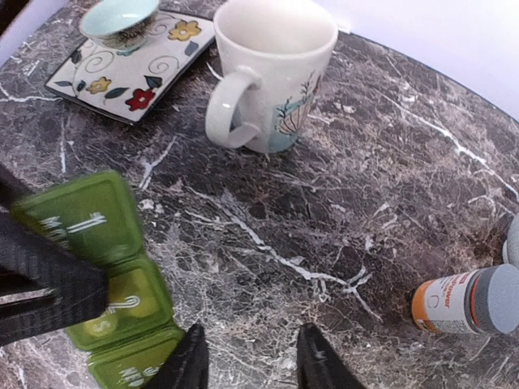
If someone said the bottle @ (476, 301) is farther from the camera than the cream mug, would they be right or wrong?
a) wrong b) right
a

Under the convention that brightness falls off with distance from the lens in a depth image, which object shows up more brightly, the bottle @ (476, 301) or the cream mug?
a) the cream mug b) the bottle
b

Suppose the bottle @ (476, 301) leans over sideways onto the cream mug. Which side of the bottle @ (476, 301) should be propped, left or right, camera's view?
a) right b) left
b

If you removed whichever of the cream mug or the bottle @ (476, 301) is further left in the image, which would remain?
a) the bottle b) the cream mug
a

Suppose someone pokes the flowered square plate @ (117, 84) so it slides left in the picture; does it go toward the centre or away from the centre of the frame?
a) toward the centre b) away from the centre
b

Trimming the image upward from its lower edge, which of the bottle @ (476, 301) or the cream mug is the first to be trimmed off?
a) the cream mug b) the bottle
b

